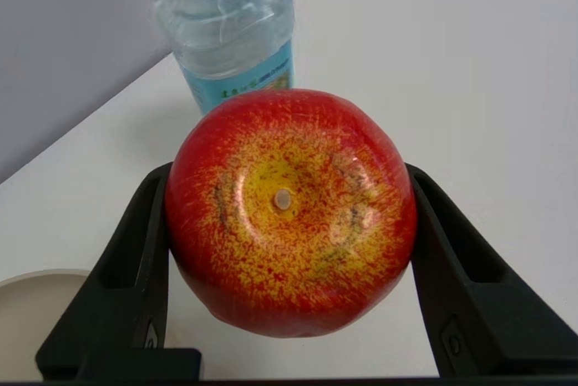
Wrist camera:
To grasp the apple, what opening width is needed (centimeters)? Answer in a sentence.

The breadth of the apple is about 6.4 cm.

